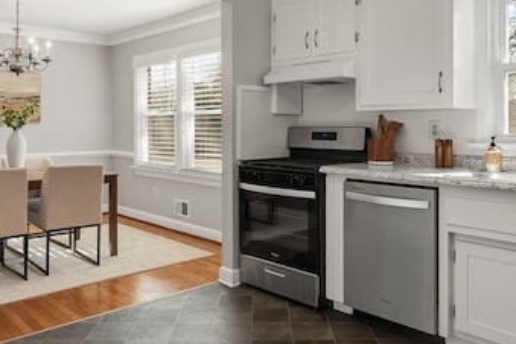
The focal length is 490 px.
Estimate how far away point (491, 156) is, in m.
2.854
